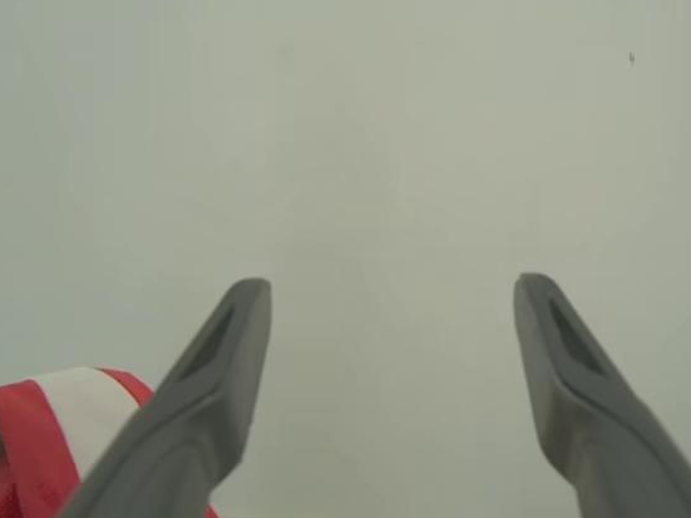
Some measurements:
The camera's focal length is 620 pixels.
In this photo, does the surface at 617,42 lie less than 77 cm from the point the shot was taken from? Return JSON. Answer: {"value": true}
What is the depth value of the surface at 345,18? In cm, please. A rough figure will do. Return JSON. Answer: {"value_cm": 54}
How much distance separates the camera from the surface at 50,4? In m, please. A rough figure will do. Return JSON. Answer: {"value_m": 0.64}
